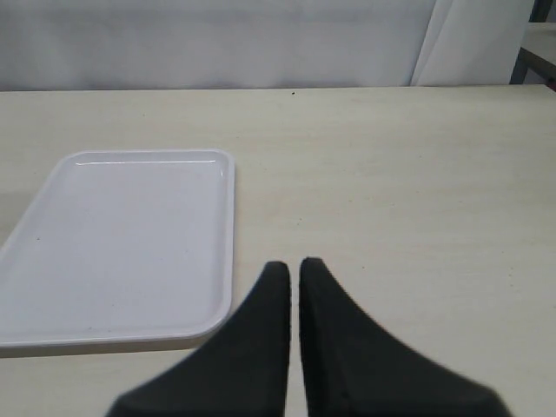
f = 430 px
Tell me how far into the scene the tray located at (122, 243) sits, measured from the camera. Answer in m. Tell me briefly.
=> Depth: 0.393 meters.
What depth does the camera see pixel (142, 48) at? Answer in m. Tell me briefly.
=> Around 0.665 meters.
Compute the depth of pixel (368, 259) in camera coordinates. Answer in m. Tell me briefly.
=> Close to 0.383 meters.
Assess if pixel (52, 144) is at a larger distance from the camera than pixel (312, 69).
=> No.
